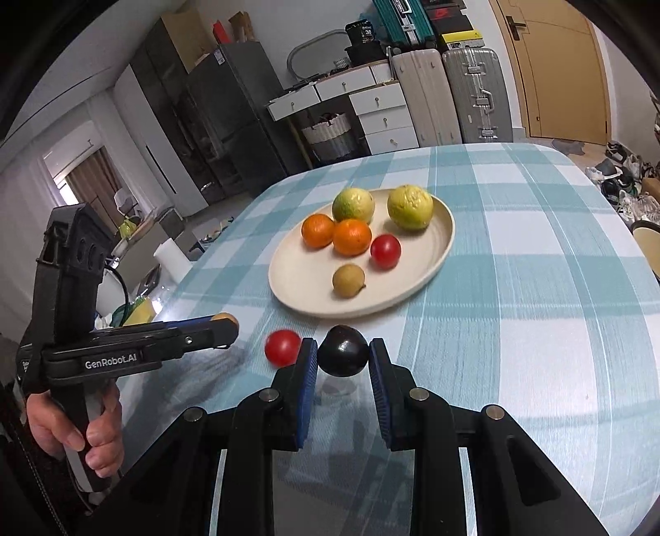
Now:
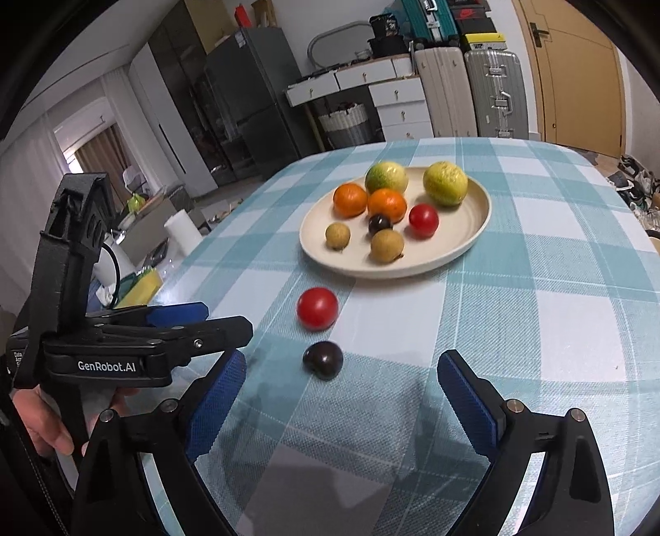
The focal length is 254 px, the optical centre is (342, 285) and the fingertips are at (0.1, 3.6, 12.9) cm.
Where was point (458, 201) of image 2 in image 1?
[424, 225]
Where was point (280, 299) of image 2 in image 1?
[255, 335]
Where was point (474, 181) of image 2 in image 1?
[440, 201]
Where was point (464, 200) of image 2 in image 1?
[431, 222]
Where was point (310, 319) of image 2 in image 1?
[276, 359]
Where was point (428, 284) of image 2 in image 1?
[388, 319]
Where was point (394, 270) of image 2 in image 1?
[353, 310]
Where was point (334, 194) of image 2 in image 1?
[302, 226]
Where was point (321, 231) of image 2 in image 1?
[289, 266]
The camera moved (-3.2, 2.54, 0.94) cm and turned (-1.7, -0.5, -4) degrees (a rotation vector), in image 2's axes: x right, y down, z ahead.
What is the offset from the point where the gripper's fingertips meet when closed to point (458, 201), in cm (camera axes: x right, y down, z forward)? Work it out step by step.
In image 1: (424, 225)
Lens distortion: too large to triangulate
Depth ≈ 23.7 cm
Right of the camera ≈ 12.3 cm
Down from the camera ≈ -8.9 cm
From the fingertips = (right, down, depth) - fingertips = (12.3, -8.9, 23.7) - (0.1, 3.6, 12.9) = (12.2, -12.5, 10.8) cm
If I closed now, would that point be between the fingertips? no
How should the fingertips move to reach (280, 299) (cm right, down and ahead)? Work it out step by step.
In image 1: (255, 335)
Lens distortion: too large to triangulate
Depth ≈ 24.2 cm
Right of the camera = (x - centre x) × depth / focal length = (280 - 342) × 24.2 / 254 = -5.9 cm
Down from the camera = (y - centre y) × depth / focal length = (299 - 285) × 24.2 / 254 = 1.3 cm
From the fingertips = (right, down, depth) - fingertips = (-5.9, 1.3, 24.2) - (0.1, 3.6, 12.9) = (-6.0, -2.3, 11.3) cm
If I closed now, would that point be between the fingertips? no
